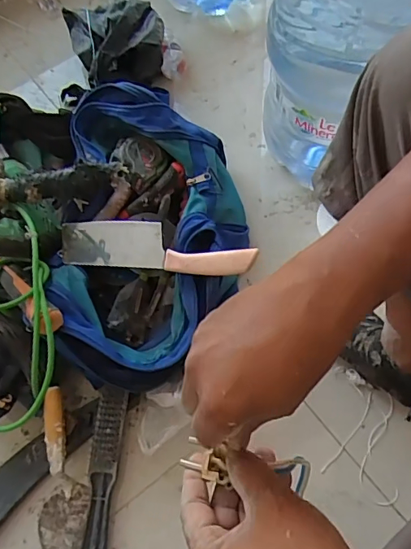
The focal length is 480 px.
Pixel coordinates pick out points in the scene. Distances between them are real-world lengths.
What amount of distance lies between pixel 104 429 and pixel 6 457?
5.89 inches

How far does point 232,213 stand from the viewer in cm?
76.8

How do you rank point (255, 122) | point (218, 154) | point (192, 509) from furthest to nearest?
point (255, 122), point (218, 154), point (192, 509)

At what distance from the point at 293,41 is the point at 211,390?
49.4 centimetres

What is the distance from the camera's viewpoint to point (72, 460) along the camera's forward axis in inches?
25.87

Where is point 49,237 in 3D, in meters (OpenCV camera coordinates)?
(-0.226, -0.055, 0.701)

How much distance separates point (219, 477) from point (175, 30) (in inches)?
36.05

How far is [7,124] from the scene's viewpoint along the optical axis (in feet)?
2.477

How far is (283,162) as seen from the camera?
82.4 centimetres

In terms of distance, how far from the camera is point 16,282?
637mm

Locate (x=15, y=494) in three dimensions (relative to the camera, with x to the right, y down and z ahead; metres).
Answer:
(-0.247, 0.285, 0.633)

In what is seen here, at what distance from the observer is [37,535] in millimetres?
625

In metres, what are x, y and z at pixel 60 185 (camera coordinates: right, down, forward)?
(-0.197, -0.122, 0.654)

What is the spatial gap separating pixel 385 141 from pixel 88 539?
0.564m

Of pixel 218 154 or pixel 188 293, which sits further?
pixel 218 154

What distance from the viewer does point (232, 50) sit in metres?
1.010

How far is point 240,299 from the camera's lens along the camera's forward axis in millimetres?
294

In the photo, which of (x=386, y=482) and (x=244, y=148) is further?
(x=244, y=148)

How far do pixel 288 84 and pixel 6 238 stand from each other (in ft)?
1.379

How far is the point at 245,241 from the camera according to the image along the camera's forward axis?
76.3 centimetres

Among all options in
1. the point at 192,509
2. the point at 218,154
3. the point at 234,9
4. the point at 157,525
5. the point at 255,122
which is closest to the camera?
the point at 192,509

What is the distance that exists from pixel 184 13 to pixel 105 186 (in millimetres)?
569

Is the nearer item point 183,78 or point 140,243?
point 140,243
